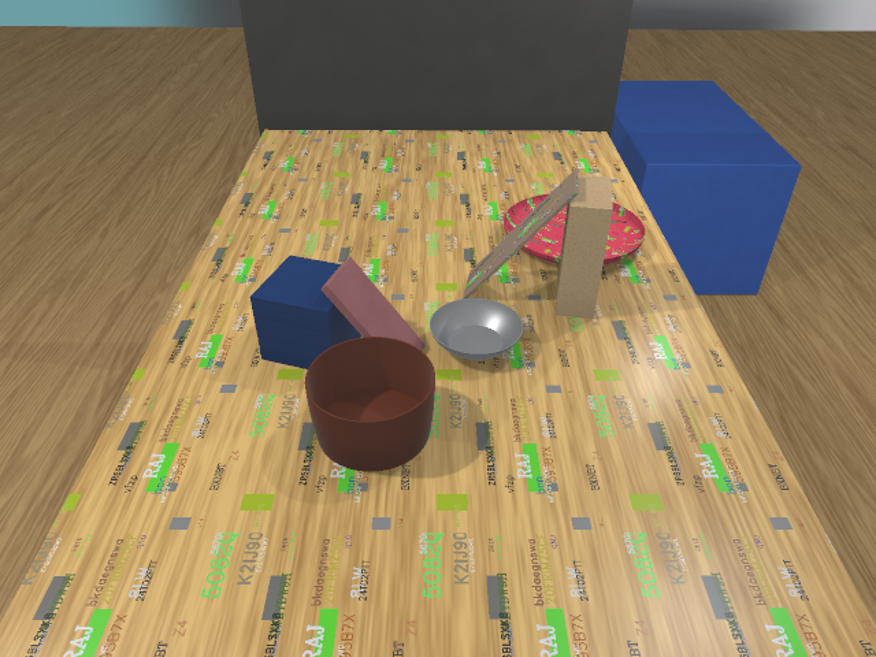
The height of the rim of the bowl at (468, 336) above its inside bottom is 2.6 centimetres.
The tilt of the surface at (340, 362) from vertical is 2°.
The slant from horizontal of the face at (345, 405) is 1°.
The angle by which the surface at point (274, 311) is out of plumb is 0°.
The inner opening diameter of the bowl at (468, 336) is 11.0 centimetres.
